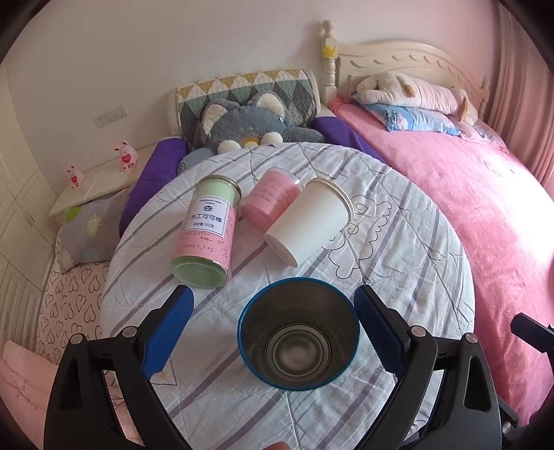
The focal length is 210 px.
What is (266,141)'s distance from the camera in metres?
0.82

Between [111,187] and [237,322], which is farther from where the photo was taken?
[111,187]

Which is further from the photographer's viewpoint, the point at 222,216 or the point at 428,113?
the point at 428,113

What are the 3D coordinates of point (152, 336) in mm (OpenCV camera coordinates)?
(-46, 42, 66)

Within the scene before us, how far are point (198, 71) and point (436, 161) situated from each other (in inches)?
48.11

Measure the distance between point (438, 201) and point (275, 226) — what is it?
59.2cm

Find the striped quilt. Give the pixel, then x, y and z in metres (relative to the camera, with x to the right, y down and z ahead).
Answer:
[398,263], at (0.160, 0.045, 0.233)

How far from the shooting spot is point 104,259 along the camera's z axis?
78.2 centimetres

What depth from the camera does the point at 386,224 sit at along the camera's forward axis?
0.906 feet

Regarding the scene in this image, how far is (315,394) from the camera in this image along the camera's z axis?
0.15 metres

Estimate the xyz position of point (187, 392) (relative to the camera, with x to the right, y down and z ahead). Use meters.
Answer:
(-0.085, 0.165, 0.154)

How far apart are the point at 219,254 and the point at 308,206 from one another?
10.9cm

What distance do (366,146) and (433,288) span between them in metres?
0.65

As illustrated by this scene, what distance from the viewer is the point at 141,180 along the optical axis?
2.195ft

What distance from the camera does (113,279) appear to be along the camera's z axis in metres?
0.25

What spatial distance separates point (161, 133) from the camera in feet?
3.54

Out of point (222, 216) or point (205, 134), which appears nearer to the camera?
point (222, 216)

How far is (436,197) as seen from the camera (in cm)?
52.3
